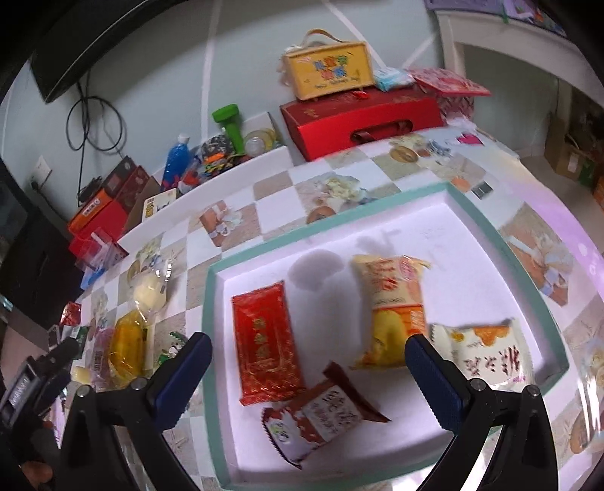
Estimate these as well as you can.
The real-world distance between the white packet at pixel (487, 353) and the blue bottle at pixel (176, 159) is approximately 70.0 cm.
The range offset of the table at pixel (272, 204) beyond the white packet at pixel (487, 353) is 19.4 cm.
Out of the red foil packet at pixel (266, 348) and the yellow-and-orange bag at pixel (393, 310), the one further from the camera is the red foil packet.
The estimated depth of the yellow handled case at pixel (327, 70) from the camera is 40.2 cm.
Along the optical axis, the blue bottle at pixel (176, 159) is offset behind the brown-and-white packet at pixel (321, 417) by 36.6 cm.
